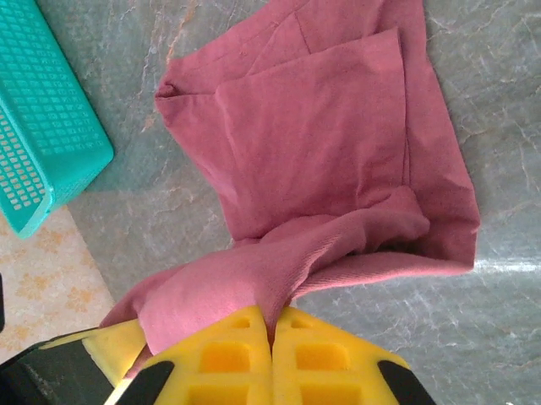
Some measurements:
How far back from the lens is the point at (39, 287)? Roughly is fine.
Around 66 cm
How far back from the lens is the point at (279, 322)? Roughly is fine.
Around 8 cm
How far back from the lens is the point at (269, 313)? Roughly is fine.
Around 8 cm
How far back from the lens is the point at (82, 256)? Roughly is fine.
Around 73 cm
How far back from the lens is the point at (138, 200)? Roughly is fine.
Around 46 cm
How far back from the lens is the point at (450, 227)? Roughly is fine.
Around 21 cm
